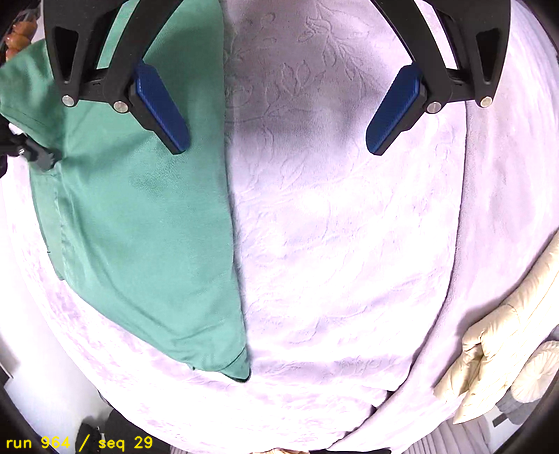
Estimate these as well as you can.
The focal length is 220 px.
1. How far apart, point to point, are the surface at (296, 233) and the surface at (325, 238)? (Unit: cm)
2.6 cm
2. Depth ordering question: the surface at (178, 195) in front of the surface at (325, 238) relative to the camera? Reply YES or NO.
YES
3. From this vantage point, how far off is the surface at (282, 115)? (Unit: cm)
15.5 cm
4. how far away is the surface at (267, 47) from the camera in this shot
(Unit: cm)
13.8 cm
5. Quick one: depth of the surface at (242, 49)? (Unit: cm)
13.8 cm
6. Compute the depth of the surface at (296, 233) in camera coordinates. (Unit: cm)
17.9 cm
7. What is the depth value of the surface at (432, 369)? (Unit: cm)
21.2 cm
